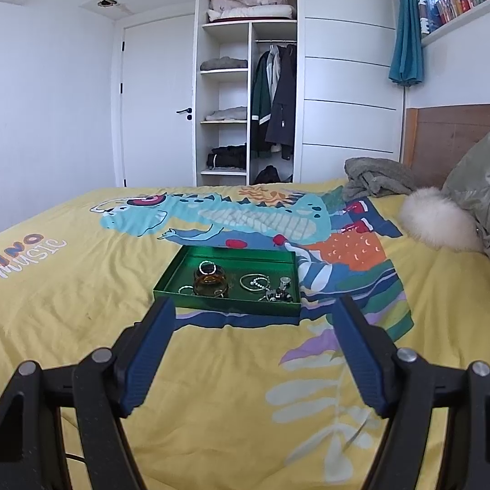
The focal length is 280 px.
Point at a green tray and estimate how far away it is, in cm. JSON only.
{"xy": [276, 263], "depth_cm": 71.3}
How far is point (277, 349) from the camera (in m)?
0.436
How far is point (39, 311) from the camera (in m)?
0.448
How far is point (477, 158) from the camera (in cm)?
42.7
